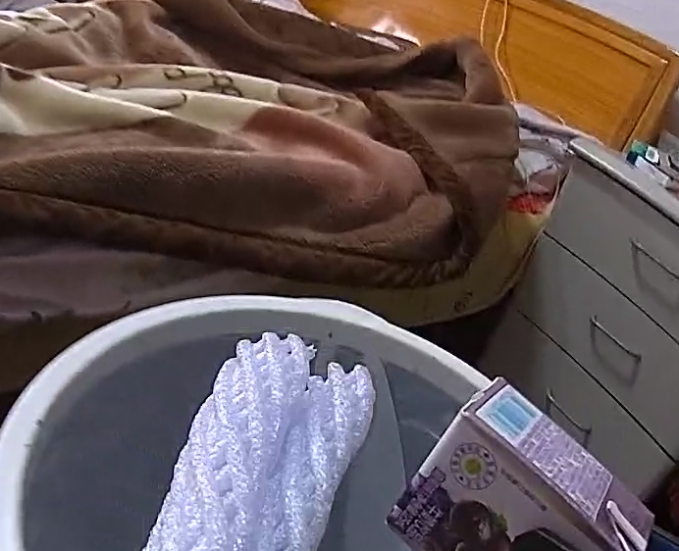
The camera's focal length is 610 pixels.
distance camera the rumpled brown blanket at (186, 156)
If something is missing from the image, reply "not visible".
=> 521 millimeters
